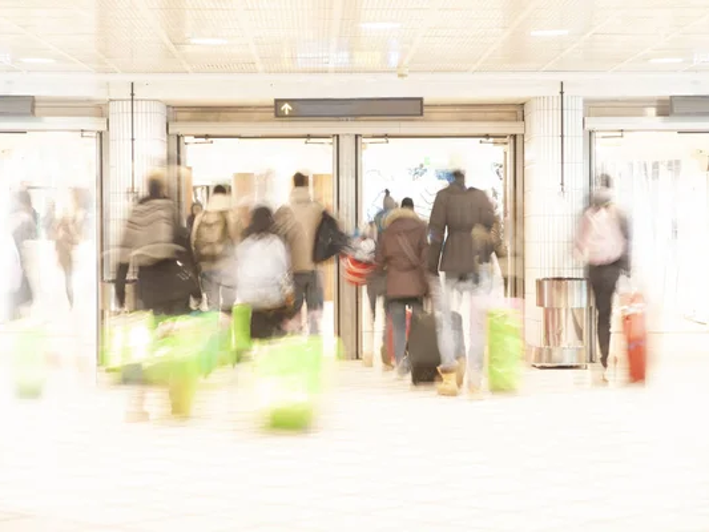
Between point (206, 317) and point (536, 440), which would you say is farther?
point (206, 317)

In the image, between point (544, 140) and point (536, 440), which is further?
point (544, 140)

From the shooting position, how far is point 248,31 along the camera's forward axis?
9640mm

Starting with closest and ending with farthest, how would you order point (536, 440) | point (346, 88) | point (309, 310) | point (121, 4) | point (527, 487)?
point (527, 487) → point (536, 440) → point (121, 4) → point (309, 310) → point (346, 88)

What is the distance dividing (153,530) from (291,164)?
953 centimetres

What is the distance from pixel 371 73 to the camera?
12.2 m

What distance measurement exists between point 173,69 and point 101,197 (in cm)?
175

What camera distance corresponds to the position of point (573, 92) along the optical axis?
1235 cm

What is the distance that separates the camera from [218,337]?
10.5 metres

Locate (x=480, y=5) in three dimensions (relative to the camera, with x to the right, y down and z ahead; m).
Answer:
(0.97, -1.99, 8.59)

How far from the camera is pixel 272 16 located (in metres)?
9.03

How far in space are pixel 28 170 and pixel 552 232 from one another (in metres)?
12.6

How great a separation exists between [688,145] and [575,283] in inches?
269

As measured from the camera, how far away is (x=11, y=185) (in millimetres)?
21317

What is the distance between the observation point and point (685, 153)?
61.7 ft

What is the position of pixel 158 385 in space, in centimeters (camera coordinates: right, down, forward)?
(-143, 87, 827)

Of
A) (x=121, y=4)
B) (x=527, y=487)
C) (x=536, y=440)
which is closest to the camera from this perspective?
(x=527, y=487)

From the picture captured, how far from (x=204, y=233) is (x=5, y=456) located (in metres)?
3.75

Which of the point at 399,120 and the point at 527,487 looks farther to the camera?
the point at 399,120

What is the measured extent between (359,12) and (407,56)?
2203 millimetres

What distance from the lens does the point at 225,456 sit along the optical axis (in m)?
6.67

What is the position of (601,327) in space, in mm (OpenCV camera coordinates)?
(2208, 552, 10008)

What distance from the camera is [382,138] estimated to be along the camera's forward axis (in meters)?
13.0
